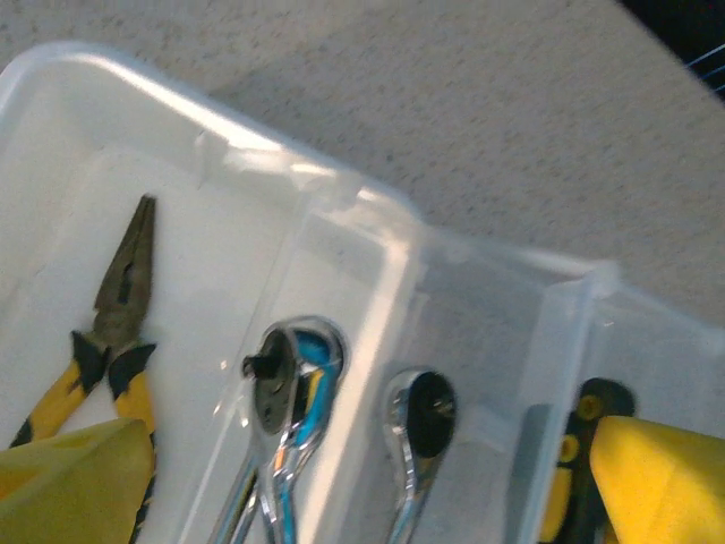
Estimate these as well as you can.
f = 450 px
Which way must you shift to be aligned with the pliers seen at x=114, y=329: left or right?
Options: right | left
left
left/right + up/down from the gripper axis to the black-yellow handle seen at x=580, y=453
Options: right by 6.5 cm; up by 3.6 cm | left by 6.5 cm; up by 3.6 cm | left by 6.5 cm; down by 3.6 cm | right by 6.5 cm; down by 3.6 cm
right by 6.5 cm; down by 3.6 cm
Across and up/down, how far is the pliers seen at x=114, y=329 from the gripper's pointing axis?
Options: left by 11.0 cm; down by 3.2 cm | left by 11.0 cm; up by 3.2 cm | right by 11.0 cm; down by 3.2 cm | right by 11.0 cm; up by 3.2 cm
left by 11.0 cm; down by 3.2 cm
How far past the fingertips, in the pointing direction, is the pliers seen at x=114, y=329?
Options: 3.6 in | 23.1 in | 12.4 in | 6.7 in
3.6 in
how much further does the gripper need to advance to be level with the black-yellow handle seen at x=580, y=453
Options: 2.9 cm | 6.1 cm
2.9 cm
